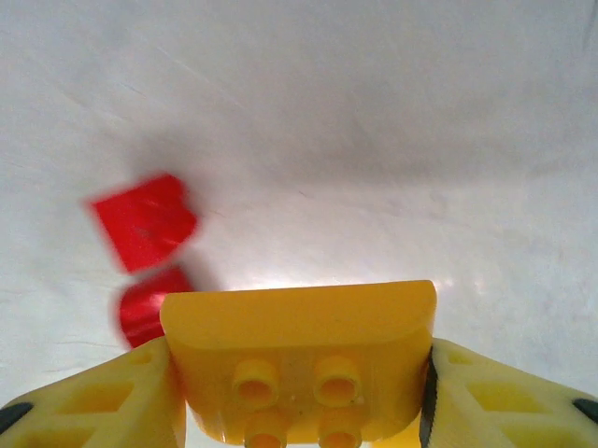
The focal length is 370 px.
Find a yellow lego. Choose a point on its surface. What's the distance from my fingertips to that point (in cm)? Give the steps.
Where the fingertips would meet: at (300, 363), depth ≈ 9.3 cm
Yellow lego: at (281, 368), depth ≈ 7.5 cm
Ahead = object depth − fingertip depth = 7.5 − 9.3 = -1.8 cm
Right of the fingertips ≈ -0.4 cm
Down from the fingertips ≈ -0.6 cm
Straight-line distance = √(ahead² + right² + down²) = √((-1.8)² + (-0.4)² + (-0.6)²) = 1.9 cm
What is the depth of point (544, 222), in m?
0.141
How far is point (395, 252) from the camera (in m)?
0.154
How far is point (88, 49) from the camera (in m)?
0.146
